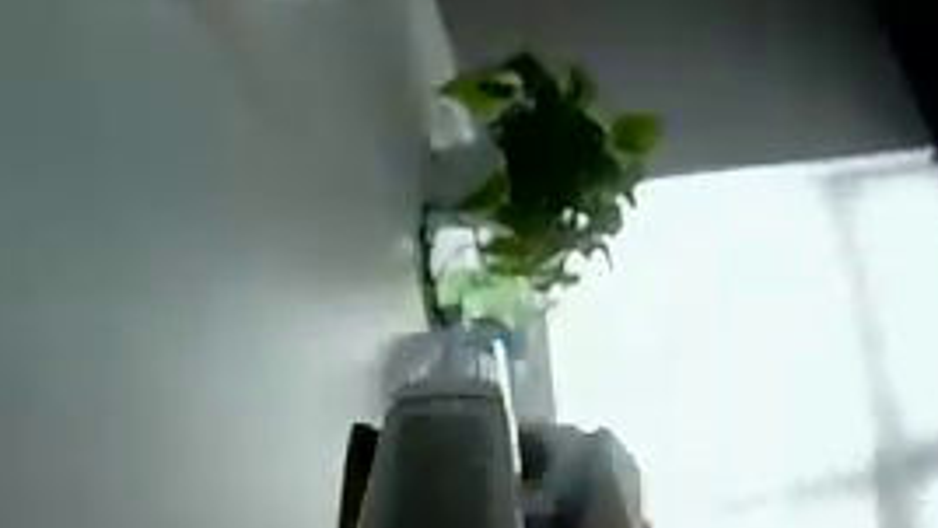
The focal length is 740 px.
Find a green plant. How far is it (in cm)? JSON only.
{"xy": [575, 159], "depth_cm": 112.9}
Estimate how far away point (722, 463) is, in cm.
230.2
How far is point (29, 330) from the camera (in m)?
0.234
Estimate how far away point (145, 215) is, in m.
0.328
